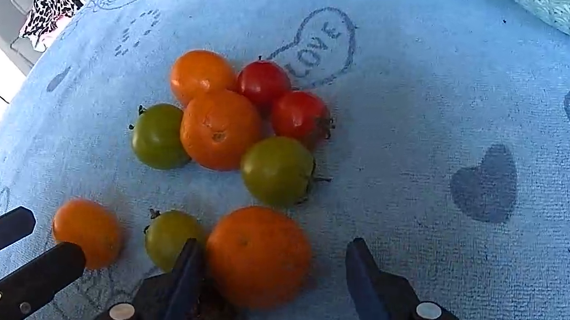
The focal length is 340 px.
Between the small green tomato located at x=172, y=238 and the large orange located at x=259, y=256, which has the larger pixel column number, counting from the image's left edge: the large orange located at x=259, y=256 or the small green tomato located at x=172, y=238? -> the large orange
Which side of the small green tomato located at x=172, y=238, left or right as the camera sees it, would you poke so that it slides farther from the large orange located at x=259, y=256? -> right
